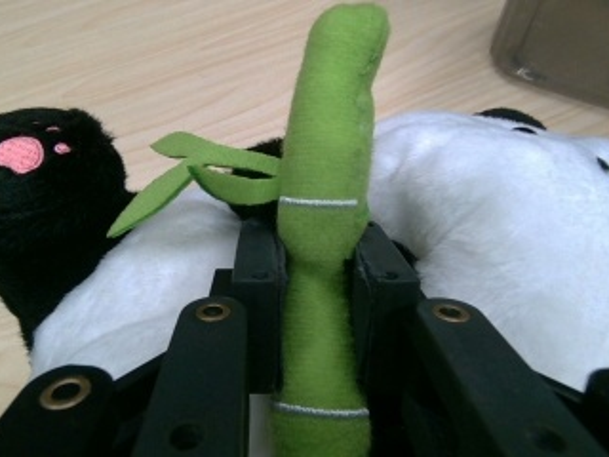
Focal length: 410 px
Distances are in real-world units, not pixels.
Point column 307, row 278 lies at a distance from point column 65, row 277 of about 2 in.
Looking at point column 413, row 343 and point column 65, row 277, the one further back is point column 65, row 277.
The distance from the camera to point column 307, row 278 is 4 in.
In the depth comparison of point column 267, row 56 and point column 126, row 277, the closer one is point column 126, row 277.
